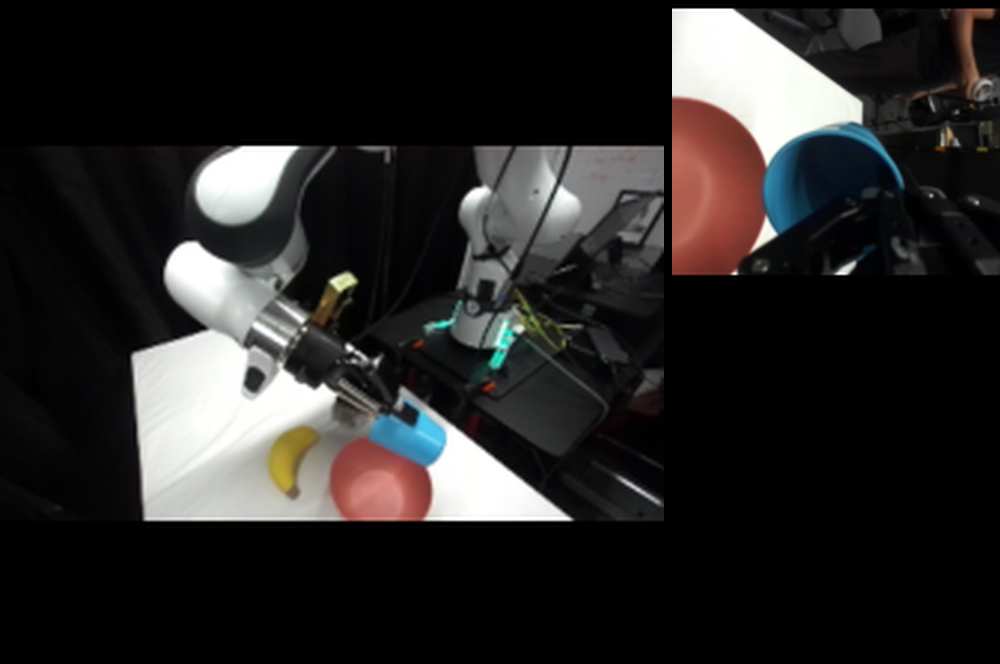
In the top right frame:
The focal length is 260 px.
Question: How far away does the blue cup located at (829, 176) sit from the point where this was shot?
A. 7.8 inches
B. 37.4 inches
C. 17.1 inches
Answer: A.

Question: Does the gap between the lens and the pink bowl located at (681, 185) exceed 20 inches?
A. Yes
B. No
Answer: B.

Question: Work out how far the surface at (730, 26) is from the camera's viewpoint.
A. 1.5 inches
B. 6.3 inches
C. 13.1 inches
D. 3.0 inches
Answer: C.

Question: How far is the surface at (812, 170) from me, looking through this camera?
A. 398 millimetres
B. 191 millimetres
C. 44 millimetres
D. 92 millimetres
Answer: B.

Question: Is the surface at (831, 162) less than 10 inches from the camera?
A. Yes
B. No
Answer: A.

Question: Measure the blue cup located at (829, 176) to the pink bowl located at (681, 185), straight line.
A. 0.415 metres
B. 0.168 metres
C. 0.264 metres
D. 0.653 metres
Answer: B.

